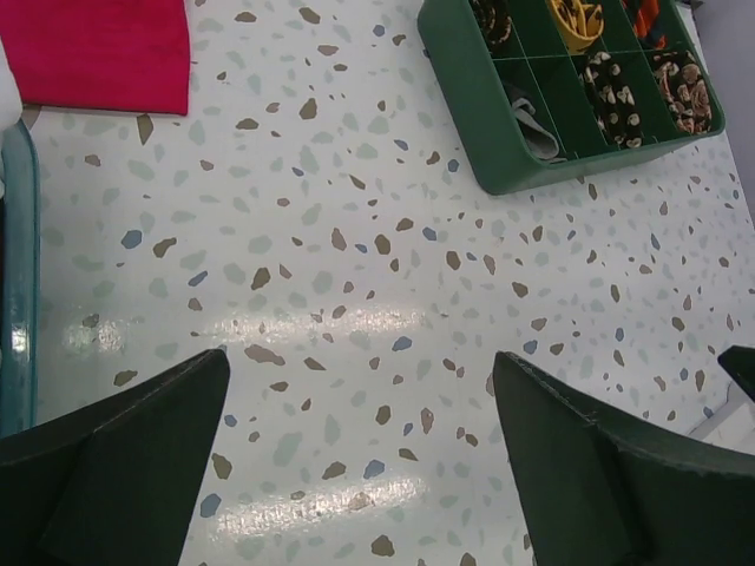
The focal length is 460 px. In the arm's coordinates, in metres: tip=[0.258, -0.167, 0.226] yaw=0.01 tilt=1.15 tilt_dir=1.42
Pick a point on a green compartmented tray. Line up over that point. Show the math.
Green compartmented tray: pixel (533, 61)
Spot straight below the gripper: (269, 393)
Offset right in the picture ≈ 0.224 m
Offset up in the picture ≈ 0.320 m
Picture right, in the arm's axes = (cos(yaw), sin(yaw)) = (cos(0.01), sin(0.01)) = (1.000, 0.010)
Picture up, in the arm's axes = (-sin(yaw), cos(yaw)) = (-0.010, 1.000)
Move = offset right × picture right + offset up × picture up = 0.224 × (1.000, 0.010) + 0.320 × (-0.010, 1.000) = (0.221, 0.322) m
Goal = tip + move = (0.258, -0.167) + (0.221, 0.322) = (0.479, 0.155) m
Distance to move = √(0.221² + 0.322²) = 0.391 m
Lined up before the move (within 0.02 m)? 0.391 ≥ 0.02, so no
